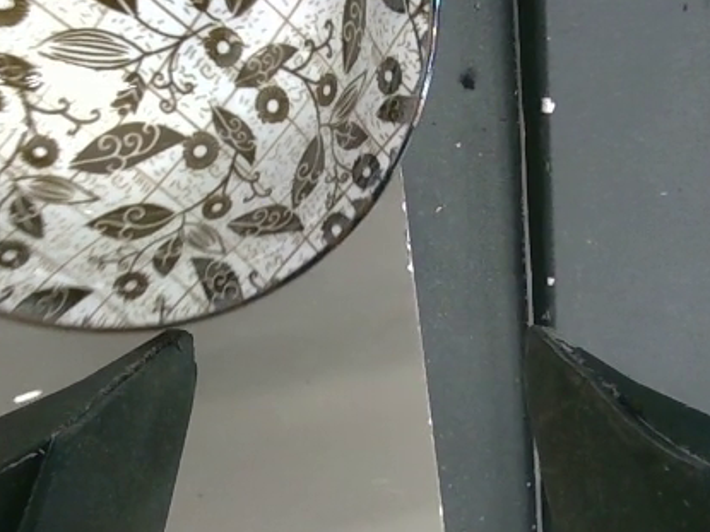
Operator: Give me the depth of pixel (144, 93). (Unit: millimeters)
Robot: 157 millimeters
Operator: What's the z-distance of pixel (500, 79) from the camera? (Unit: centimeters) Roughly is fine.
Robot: 18 centimeters
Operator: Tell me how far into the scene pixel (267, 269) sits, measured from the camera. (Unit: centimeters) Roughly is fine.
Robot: 13 centimeters
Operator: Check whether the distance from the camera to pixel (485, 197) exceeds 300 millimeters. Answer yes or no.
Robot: no
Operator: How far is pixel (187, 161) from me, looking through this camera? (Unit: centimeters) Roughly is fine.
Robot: 16 centimeters
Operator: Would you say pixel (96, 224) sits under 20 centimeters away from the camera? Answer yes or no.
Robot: yes
